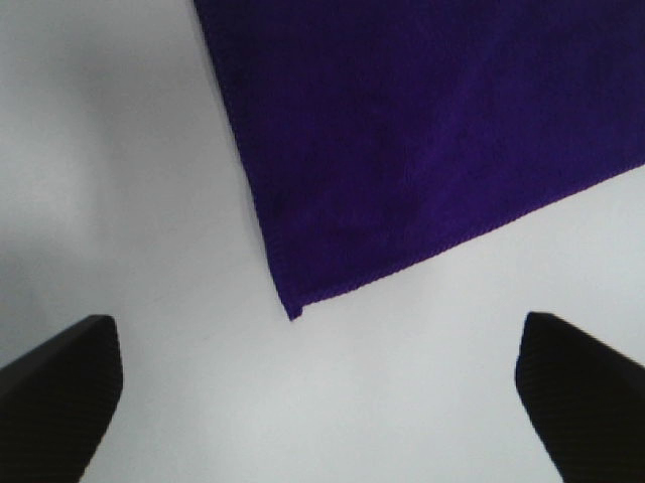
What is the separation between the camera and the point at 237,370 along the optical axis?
0.180 metres

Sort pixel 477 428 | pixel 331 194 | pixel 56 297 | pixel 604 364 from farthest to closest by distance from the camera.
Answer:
pixel 477 428 → pixel 331 194 → pixel 56 297 → pixel 604 364

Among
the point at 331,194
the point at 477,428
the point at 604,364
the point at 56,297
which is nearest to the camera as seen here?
the point at 604,364

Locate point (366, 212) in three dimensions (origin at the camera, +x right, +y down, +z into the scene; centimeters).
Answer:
(1.8, -0.3, 19.1)

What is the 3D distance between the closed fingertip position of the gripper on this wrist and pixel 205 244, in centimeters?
6.8

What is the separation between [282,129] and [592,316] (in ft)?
0.576

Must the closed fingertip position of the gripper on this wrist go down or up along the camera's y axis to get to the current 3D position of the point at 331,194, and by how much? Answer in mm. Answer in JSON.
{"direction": "up", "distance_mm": 41}

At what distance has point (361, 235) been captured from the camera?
19.1cm

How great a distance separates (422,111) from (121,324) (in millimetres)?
133

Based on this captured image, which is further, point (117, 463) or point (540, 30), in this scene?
point (540, 30)

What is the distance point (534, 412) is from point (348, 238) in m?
0.092

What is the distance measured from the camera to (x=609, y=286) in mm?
241

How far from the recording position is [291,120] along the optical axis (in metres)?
0.176

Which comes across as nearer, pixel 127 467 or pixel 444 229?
pixel 127 467

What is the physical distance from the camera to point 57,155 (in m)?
0.153

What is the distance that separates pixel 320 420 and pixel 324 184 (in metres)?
0.092

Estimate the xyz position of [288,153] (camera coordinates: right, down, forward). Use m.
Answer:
(-0.011, -0.024, 0.177)

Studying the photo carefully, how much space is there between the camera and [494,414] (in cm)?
22.6

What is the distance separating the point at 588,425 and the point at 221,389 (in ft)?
0.401

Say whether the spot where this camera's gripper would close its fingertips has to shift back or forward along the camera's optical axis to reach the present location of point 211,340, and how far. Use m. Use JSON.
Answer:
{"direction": "forward", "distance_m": 0.055}

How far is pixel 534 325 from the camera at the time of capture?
11.4 cm

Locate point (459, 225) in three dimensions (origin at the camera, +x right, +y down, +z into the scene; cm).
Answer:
(5.7, 0.3, 20.6)

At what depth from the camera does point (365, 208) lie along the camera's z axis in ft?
0.624

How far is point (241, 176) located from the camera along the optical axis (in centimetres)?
17.3

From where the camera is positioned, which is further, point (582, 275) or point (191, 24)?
point (582, 275)

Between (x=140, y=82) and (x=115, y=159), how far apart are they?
2.6cm

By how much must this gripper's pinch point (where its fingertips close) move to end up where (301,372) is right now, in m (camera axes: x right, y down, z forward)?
(-0.007, 0.027, 0.069)
